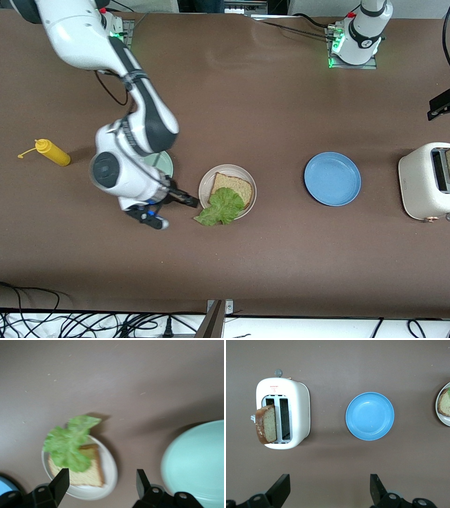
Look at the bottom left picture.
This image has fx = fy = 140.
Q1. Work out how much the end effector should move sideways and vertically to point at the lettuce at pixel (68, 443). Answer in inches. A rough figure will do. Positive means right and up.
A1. [-3, 0]

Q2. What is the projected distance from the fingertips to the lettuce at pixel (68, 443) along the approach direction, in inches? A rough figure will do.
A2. 5

